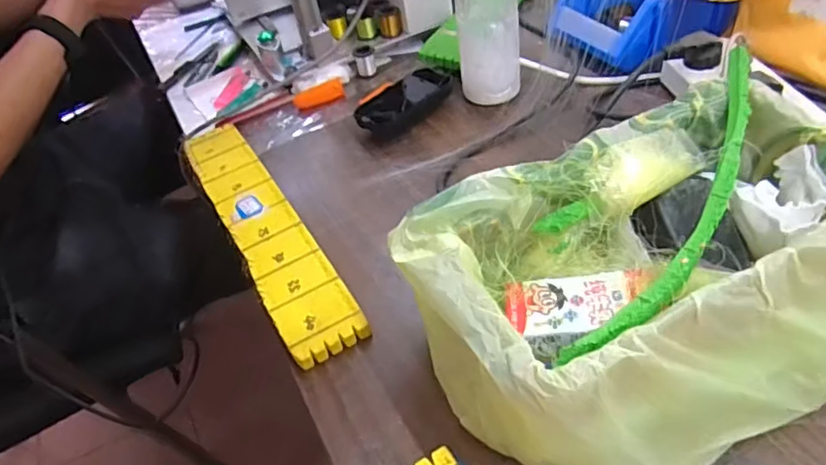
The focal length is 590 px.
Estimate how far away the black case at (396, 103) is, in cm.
63.4
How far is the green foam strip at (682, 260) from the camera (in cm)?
33.3
